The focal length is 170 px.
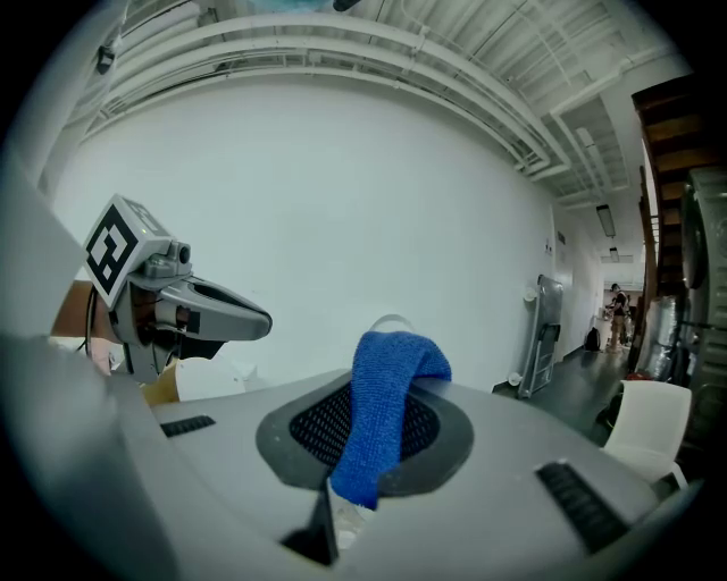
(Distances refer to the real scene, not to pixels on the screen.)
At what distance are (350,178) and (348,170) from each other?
0.053m

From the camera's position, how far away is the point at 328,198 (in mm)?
838

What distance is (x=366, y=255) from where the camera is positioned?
897mm

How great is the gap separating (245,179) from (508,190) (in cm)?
204.3

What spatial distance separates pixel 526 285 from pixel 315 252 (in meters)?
1.831

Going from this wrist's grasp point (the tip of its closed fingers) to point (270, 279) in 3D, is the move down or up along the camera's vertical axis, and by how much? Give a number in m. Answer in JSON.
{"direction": "up", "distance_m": 0.081}

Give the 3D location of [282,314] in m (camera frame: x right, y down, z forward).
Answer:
(-0.428, 0.149, 0.803)

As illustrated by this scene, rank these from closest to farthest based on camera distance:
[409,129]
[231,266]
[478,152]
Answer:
1. [231,266]
2. [409,129]
3. [478,152]

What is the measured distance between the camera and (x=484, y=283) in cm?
111.5

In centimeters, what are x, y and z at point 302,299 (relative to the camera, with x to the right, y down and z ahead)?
(-32.4, 6.9, 82.6)

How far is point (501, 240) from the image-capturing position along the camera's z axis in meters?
1.160

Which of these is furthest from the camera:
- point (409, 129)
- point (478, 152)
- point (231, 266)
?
point (478, 152)

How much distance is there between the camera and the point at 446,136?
1.018 metres

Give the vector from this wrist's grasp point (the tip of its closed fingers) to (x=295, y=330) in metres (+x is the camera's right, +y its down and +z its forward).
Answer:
(-0.358, 0.180, 0.715)

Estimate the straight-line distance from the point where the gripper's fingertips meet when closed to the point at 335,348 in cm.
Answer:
83.5

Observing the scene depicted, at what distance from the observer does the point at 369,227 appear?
2.942ft

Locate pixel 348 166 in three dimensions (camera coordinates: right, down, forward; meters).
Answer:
(-0.108, -0.677, 0.853)

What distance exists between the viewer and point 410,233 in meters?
0.956

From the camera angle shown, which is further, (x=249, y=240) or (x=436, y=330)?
(x=436, y=330)

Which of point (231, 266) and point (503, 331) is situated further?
point (503, 331)

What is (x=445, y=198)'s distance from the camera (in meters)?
1.013

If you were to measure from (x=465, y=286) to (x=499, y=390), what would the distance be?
46.41 inches

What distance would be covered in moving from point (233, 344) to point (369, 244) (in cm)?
90.4

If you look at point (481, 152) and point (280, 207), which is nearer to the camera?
point (280, 207)

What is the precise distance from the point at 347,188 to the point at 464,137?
119.8cm

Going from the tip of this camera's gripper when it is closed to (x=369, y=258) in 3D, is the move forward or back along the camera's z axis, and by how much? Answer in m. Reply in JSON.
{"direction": "forward", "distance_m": 0.796}

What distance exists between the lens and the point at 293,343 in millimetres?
820
